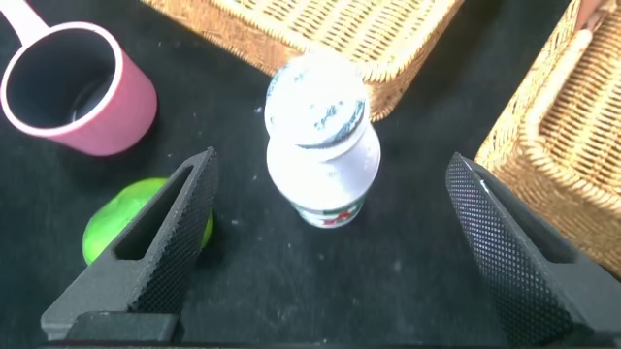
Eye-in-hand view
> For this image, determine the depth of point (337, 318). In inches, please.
8.3
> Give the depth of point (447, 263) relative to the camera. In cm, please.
21.1
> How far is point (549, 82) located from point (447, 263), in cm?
12.2
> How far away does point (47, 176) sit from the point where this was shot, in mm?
255
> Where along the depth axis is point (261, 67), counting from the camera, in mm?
257
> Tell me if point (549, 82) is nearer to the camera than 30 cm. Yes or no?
Yes
